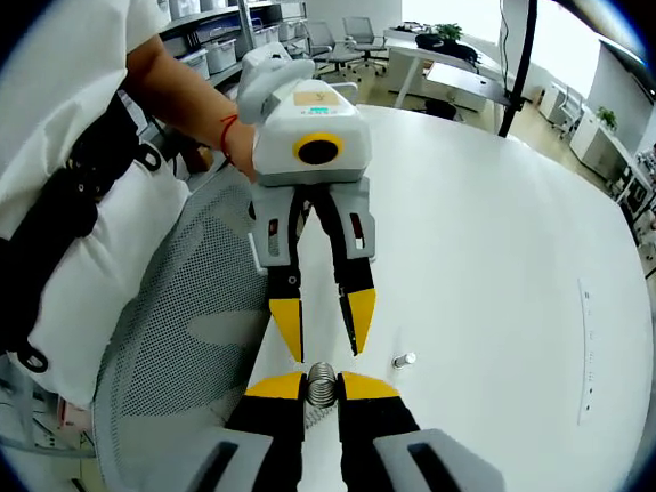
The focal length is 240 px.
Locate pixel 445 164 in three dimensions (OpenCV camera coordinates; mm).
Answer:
(253, -178, 456)

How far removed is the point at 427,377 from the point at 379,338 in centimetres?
8.2

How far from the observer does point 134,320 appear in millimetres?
187

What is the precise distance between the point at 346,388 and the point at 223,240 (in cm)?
25.4

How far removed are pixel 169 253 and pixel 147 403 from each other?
17.9 centimetres

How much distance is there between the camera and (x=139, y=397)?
0.532 ft

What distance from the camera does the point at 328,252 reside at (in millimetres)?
356

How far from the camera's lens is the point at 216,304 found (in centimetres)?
27.4

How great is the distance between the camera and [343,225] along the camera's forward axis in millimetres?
171

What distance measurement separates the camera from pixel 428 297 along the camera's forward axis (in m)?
0.307

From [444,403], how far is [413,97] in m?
2.956

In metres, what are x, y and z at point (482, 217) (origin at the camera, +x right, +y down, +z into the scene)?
(0.282, -0.057, 0.376)

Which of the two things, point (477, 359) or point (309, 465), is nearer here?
point (309, 465)

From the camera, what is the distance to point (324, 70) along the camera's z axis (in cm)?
260.2

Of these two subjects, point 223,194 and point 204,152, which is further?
point 204,152

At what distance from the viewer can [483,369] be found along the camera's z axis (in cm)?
24.2

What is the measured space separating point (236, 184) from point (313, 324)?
205 millimetres

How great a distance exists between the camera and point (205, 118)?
0.661 feet

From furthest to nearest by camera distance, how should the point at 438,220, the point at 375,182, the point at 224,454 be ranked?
the point at 375,182 → the point at 438,220 → the point at 224,454

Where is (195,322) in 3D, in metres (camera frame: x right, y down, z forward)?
(-0.160, 0.090, 0.248)

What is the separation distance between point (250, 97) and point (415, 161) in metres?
0.423

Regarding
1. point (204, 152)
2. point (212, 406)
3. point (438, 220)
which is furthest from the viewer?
point (204, 152)

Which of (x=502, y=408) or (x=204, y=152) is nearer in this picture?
(x=502, y=408)
